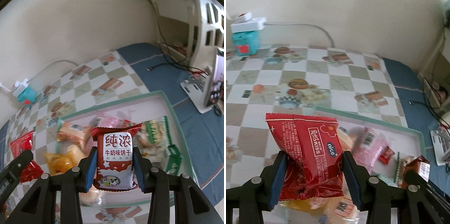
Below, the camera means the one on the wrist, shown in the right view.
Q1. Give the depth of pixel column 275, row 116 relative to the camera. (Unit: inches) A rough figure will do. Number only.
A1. 4

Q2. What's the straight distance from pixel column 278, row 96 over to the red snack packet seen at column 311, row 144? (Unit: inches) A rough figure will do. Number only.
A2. 9

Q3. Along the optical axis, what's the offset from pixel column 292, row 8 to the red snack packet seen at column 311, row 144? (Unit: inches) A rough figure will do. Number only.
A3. -9

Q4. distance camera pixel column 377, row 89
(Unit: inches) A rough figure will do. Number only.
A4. 16

